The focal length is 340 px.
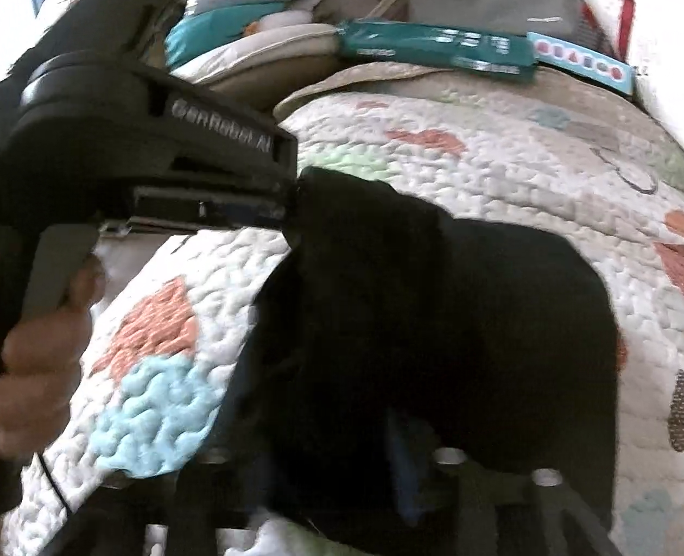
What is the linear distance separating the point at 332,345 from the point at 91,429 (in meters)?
0.165

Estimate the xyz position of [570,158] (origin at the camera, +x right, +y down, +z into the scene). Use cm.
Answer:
(28.4, -15.4, 32.5)

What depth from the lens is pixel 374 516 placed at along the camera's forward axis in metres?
0.110

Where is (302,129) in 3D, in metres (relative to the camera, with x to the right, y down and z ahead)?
(-0.046, -0.182, 0.378)

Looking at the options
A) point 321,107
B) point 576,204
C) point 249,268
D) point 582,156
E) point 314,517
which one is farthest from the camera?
point 321,107

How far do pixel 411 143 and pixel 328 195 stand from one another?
22.8cm

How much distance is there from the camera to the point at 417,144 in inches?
12.97

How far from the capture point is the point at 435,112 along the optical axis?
1.298 ft

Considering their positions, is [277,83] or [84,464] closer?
[84,464]

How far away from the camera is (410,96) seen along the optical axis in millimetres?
463

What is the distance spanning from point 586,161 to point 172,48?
29.11 inches

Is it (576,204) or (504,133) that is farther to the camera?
(504,133)

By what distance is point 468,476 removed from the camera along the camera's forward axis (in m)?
0.066

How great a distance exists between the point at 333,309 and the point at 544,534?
0.352ft

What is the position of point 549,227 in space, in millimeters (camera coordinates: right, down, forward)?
(184, -48, 254)

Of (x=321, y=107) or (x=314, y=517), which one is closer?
(x=314, y=517)

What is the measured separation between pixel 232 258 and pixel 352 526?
0.622 feet

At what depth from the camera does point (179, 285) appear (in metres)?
0.222

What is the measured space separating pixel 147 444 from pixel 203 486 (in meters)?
0.118

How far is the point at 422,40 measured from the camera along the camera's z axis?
1.375 feet

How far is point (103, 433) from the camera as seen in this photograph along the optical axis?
0.477ft

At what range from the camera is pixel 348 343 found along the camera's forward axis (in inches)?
5.09

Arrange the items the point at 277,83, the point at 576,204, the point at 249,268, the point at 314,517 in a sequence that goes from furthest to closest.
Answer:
the point at 277,83 > the point at 576,204 > the point at 249,268 > the point at 314,517
